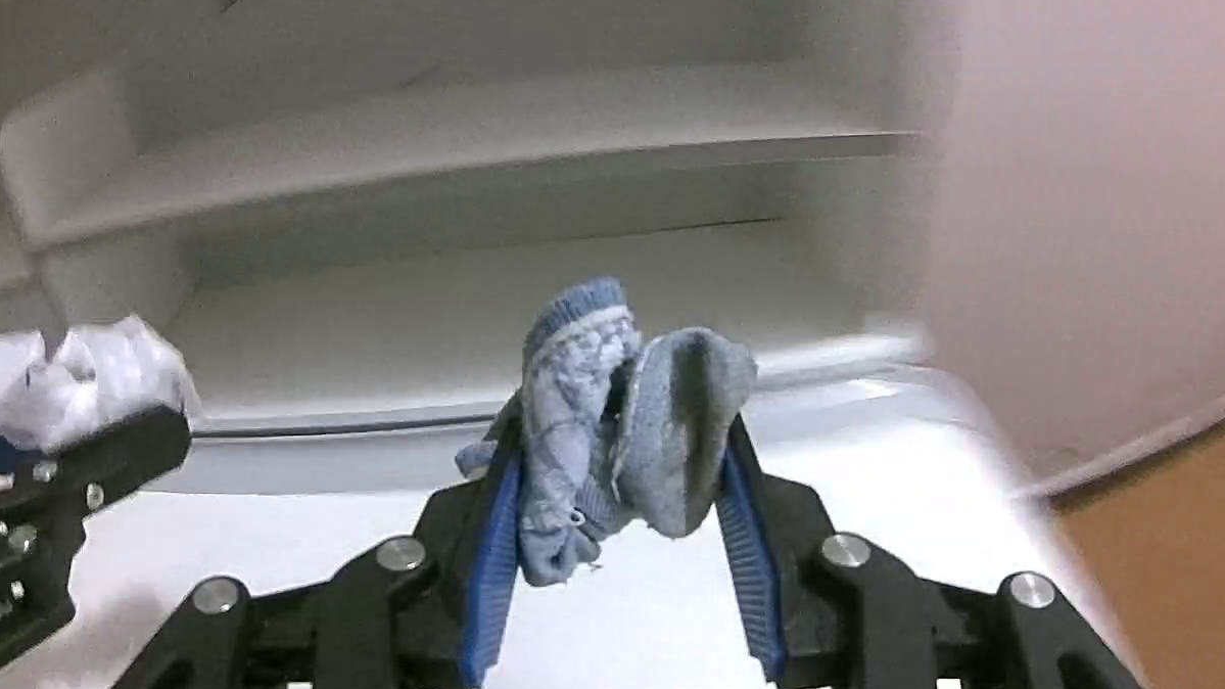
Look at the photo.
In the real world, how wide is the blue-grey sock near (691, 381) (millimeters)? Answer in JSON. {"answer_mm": 19}
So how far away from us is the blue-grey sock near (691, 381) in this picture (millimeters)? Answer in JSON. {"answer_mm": 108}
